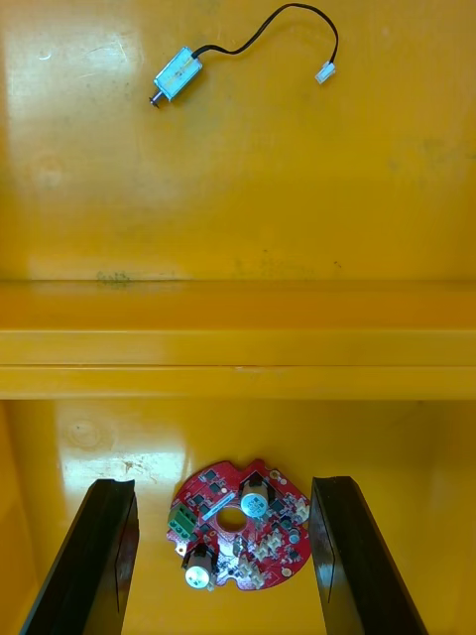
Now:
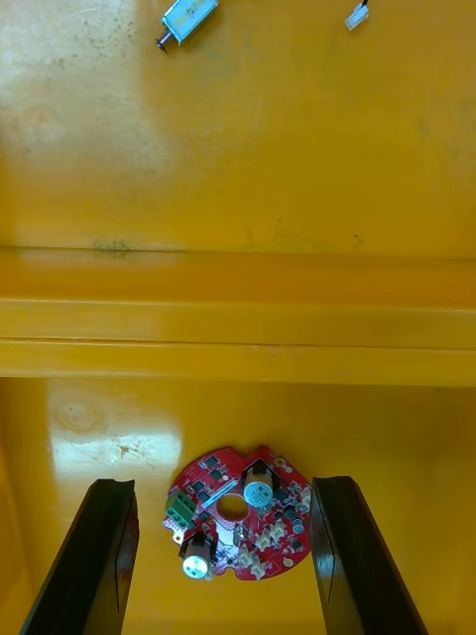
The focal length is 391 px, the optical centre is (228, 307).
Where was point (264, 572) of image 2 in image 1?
[263, 582]
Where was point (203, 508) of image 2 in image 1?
[204, 520]
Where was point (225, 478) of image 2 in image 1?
[224, 491]
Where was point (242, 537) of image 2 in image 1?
[241, 548]
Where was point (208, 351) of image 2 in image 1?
[199, 373]
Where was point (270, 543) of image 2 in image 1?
[268, 553]
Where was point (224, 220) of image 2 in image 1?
[215, 252]
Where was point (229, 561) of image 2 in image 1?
[230, 571]
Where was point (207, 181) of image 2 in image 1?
[198, 217]
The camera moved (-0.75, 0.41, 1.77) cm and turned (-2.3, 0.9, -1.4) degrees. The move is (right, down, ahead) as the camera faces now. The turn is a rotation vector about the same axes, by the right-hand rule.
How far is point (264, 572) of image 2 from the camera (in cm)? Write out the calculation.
In image 1: (263, 582)
Lens distortion: small
Without the rotation = (263, 582) rotated by (2.3, -0.9, 1.4) degrees = (250, 560)
Disparity in x = 250 - 264 = -14 px
Pixels from centre = 250 - 228 = 22 px
Depth = (focal length * move right - pixels from centre * move ahead) / disparity = (391 * (-0.75) - 22 * 1.77) / (-14) = (-293.25 - 38.94) / (-14) = -332.19 / (-14) = 23.7 cm
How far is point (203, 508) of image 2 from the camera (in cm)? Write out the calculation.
In image 1: (204, 520)
Lens distortion: small
Without the rotation = (204, 520) rotated by (2.3, -0.9, 1.4) degrees = (193, 500)
Disparity in x = 193 - 203 = -10 px
Pixels from centre = 193 - 228 = -35 px
Depth = (focal length * move right - pixels from centre * move ahead) / disparity = (391 * (-0.75) - (-35) * 1.77) / (-10) = (-293.25 - (-61.95)) / (-10) = -231.3 / (-10) = 23.1 cm
